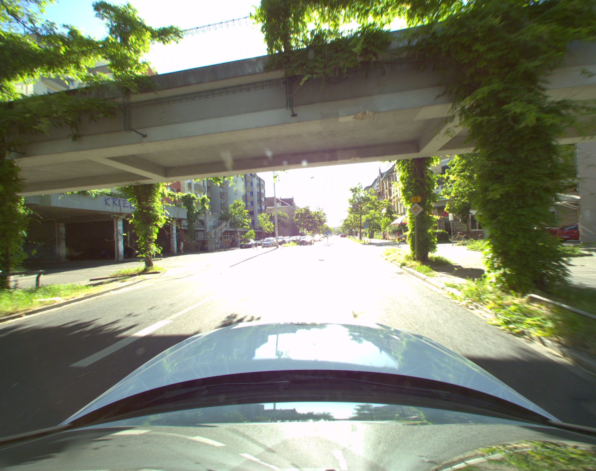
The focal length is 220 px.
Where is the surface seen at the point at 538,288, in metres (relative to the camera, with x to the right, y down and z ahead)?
(4.69, 1.07, 4.43)

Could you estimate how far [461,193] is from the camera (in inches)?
219

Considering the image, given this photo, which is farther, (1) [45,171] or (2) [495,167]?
(1) [45,171]

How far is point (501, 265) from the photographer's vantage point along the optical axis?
15.3ft

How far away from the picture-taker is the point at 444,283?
592 centimetres

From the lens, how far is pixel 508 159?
14.8 feet

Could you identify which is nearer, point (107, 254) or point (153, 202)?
point (153, 202)

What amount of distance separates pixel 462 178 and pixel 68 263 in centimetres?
3391

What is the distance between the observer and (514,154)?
443 centimetres

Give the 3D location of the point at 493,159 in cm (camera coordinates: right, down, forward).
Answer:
(423, -162, 492)

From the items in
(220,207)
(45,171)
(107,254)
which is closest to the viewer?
(45,171)

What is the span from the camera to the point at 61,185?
12.0m

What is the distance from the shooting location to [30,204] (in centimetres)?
759

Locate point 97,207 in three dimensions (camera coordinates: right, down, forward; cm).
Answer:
(-1846, -236, 2015)

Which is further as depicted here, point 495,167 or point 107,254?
point 107,254

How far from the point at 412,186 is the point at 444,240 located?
1809cm

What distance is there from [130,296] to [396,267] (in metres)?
9.86

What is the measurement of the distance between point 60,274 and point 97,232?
924 inches

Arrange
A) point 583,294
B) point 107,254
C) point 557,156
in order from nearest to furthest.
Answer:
point 583,294 → point 557,156 → point 107,254

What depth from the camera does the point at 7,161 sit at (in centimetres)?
728

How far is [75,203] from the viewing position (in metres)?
18.5

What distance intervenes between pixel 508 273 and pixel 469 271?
3112 mm

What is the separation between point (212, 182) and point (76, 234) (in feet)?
121
